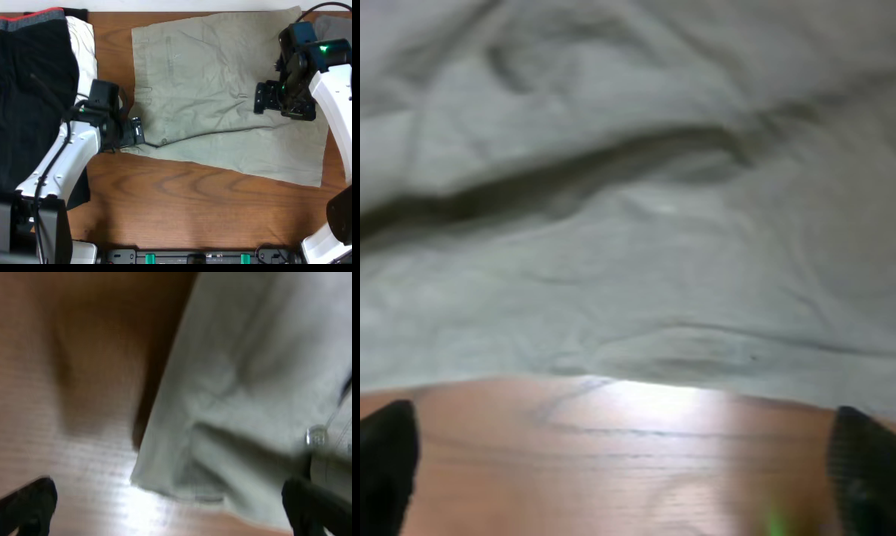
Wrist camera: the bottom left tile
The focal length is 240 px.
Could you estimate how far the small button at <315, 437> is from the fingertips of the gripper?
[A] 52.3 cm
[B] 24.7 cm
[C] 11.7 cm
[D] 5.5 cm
[C] 11.7 cm
